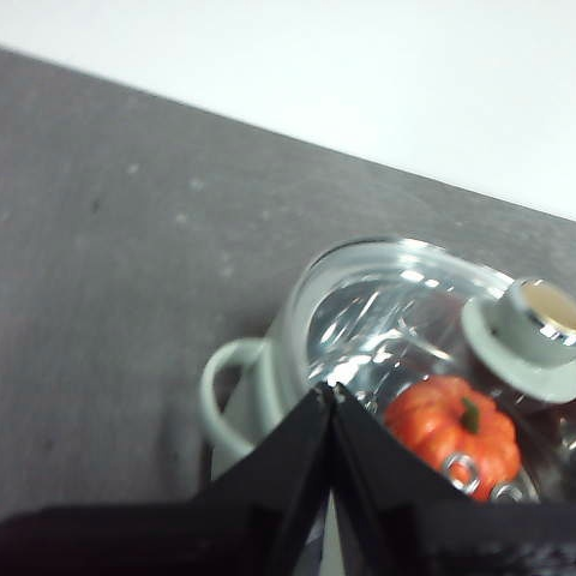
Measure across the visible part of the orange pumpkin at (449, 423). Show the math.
True size ≈ 8.1 cm
Opposite edges: (406, 390), (517, 475)
Size in pixels = sqrt((517 - 406)^2 + (475 - 390)^2) = 140 px
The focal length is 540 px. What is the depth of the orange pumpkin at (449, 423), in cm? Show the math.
Distance = focal length * true size / size in pixels = 540 * 8.1 / 140 = 31.2 cm
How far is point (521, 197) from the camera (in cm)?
95.7
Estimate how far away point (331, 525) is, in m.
0.23
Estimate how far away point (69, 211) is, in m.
0.47
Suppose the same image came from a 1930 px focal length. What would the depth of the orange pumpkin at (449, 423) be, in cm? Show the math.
Distance = focal length * true size / size in pixels = 1930 * 8.1 / 140 = 111.7 cm
